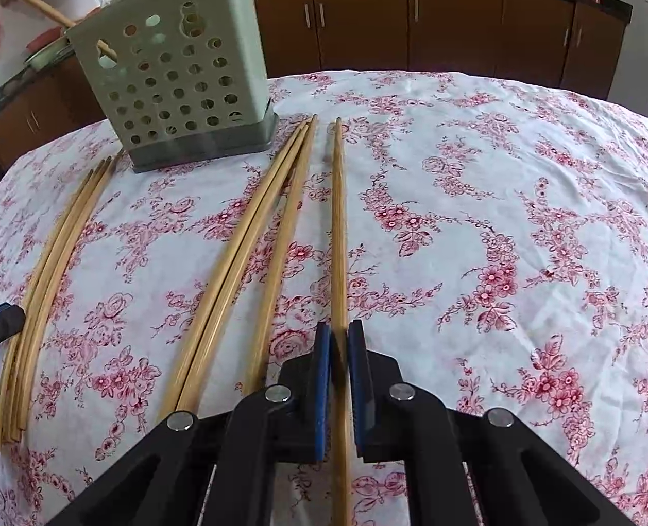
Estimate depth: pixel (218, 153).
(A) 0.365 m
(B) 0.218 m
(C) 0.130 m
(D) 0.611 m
B
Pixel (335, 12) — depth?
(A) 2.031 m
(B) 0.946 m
B
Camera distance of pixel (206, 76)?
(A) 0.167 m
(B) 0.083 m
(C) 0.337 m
A
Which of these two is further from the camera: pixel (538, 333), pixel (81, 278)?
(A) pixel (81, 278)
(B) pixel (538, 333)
A
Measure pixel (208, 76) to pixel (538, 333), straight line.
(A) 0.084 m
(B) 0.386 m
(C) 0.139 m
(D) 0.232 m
D
